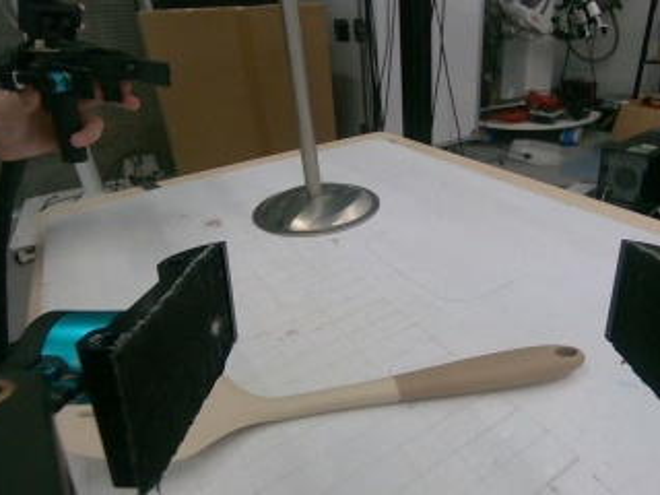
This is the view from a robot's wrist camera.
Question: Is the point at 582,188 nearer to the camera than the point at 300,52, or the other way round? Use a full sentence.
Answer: Looking at the point at 300,52 and the point at 582,188, what sits nearer the lens is the point at 300,52.

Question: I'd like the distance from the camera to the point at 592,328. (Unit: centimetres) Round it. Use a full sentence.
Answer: The distance between the lens and the point at 592,328 is 29 cm.

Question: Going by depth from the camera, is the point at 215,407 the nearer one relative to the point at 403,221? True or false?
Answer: true

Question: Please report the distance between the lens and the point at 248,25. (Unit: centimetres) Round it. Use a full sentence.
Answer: The estimated depth of the point at 248,25 from the camera is 181 cm.

